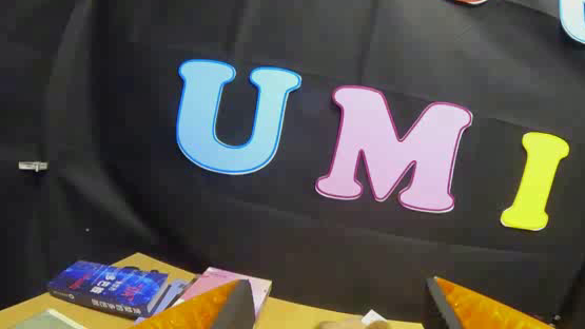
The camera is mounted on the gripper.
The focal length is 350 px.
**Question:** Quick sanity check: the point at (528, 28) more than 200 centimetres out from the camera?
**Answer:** No.

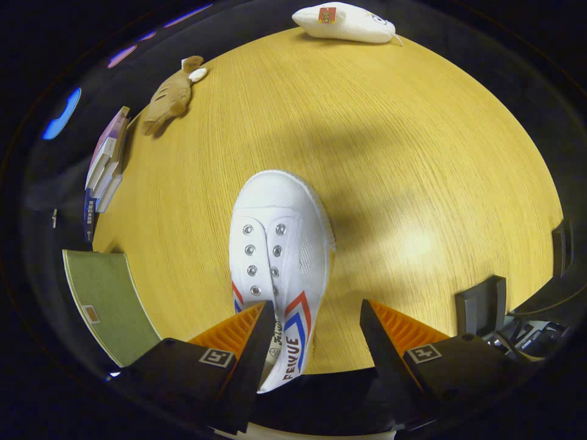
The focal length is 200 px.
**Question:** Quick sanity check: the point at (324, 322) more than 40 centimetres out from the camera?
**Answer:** No.

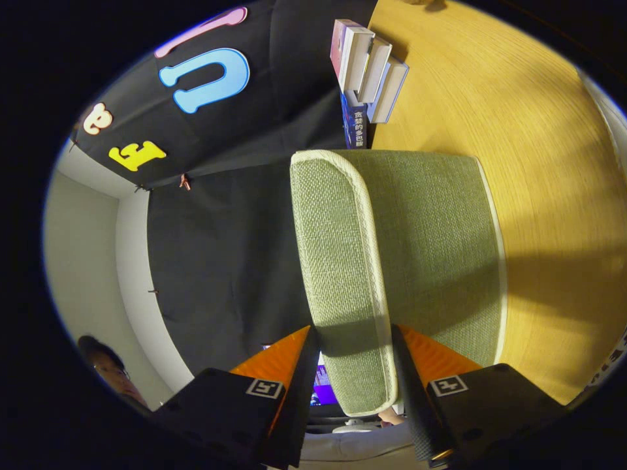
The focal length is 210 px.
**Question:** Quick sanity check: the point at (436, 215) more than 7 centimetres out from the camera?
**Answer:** Yes.

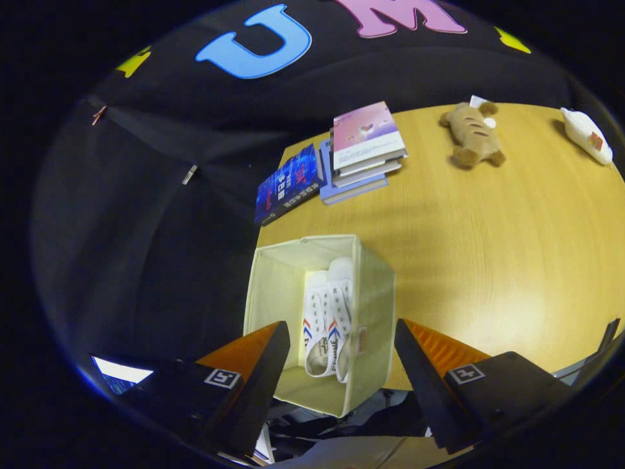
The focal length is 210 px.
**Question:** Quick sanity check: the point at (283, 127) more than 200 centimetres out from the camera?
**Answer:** No.

